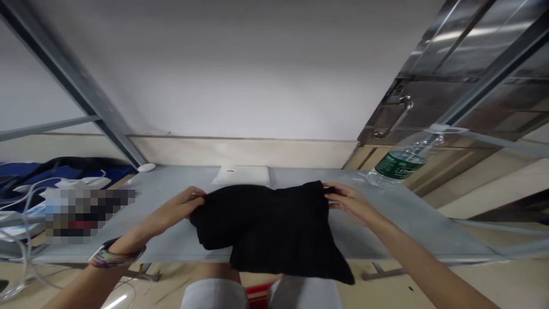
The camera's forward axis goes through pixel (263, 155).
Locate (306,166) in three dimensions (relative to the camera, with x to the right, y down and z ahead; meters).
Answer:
(0.204, 0.071, 0.643)

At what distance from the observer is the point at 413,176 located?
36.49 inches

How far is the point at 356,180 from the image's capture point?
0.58 meters

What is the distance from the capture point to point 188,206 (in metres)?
0.27

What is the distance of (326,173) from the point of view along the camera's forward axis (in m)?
0.61

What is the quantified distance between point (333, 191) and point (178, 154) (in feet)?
2.00

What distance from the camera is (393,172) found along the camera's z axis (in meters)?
0.48

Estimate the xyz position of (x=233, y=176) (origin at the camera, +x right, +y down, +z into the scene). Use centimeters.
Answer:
(-12.0, 11.1, 53.4)

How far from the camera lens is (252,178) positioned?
1.729ft

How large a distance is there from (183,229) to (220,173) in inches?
10.49

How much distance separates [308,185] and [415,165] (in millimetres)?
389

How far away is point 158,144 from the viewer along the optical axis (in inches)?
21.62

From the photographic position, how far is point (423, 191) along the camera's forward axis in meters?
1.02

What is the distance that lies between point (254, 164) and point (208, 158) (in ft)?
0.68

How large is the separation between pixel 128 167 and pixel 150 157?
12.4 cm

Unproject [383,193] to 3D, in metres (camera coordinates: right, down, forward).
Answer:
(0.498, 0.211, 0.560)

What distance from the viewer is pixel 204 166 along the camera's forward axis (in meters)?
0.62
